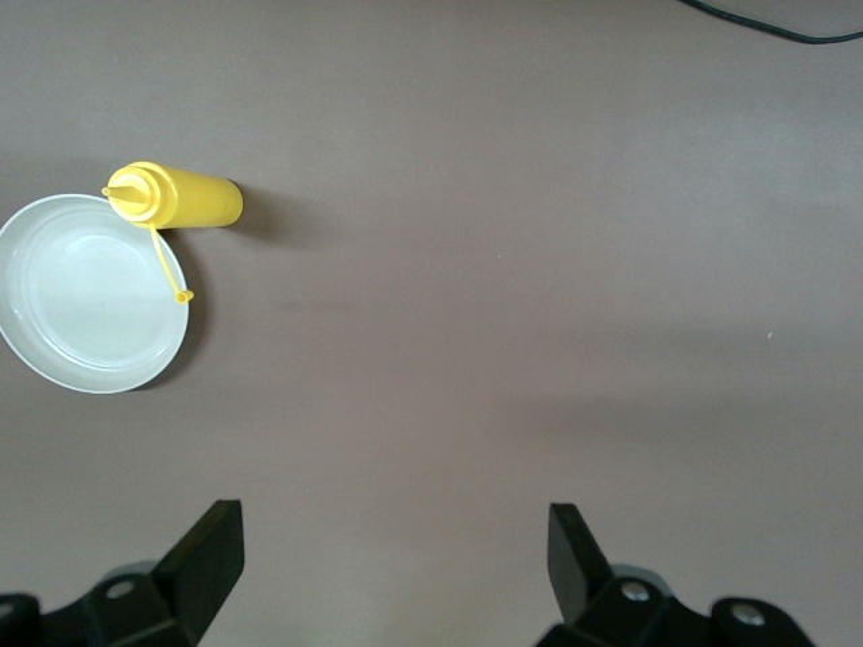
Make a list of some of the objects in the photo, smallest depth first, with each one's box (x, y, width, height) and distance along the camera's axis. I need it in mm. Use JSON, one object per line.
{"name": "yellow squeeze bottle", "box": [101, 162, 142, 141], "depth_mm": 363}
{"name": "white plate", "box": [0, 194, 189, 200], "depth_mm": 526}

